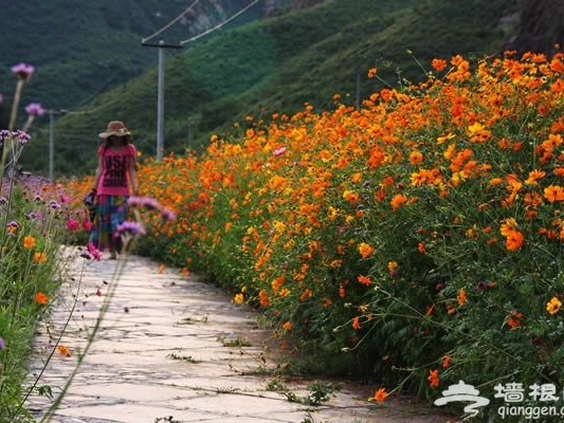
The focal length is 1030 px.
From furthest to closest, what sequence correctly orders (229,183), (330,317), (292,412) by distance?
1. (229,183)
2. (330,317)
3. (292,412)

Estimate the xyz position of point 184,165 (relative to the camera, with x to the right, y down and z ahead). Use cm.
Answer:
(-141, -67, 1486)

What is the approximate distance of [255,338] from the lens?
272 inches

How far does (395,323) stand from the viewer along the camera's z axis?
4943 mm

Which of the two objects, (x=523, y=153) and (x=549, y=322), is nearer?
(x=549, y=322)

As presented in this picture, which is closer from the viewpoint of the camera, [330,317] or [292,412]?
[292,412]

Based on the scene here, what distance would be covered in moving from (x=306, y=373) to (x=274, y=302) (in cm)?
83

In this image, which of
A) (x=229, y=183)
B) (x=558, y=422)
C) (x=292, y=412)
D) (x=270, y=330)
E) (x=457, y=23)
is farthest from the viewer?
(x=457, y=23)

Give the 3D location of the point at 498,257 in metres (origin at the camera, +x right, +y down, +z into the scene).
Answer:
(0.90, 0.19, 4.27)

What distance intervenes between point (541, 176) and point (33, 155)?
64.0 meters

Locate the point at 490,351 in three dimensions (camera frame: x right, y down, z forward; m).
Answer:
(0.79, 0.53, 3.89)

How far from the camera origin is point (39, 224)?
21.3 feet

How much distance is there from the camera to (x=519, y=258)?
13.5 feet

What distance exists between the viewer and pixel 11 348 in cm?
423

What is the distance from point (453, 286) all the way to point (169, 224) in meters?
8.92

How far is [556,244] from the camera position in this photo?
417 centimetres

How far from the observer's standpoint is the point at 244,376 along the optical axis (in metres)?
5.58

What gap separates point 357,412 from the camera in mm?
4767

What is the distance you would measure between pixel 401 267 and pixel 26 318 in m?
1.79

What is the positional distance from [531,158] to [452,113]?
0.48m

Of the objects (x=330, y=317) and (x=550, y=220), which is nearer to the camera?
(x=550, y=220)

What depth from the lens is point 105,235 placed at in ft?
42.3

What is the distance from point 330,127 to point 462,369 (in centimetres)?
341
